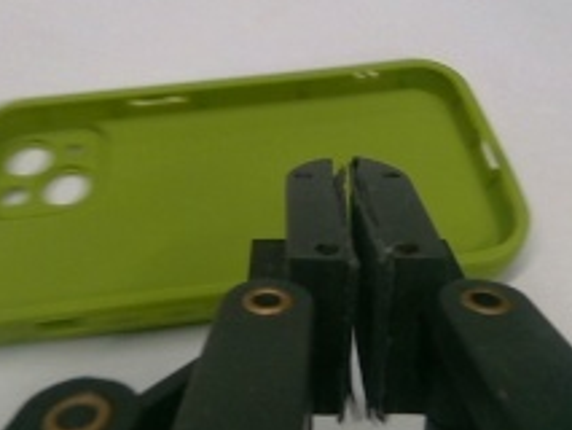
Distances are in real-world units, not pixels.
straight-line distance the spot at pixel (465, 9) to the spot at pixel (482, 60): 30 millimeters
the spot at pixel (68, 157) observed depth: 177 millimeters
the spot at pixel (116, 348) → the spot at pixel (68, 157) length: 66 millimeters
nearer of the spot at pixel (17, 329) and the spot at pixel (232, 25): The spot at pixel (17, 329)
nearer item, the spot at pixel (482, 60) vs the spot at pixel (116, 348): The spot at pixel (116, 348)
depth reading for the spot at pixel (465, 9): 217 millimeters
viewer distance to the spot at pixel (503, 79): 194 millimeters
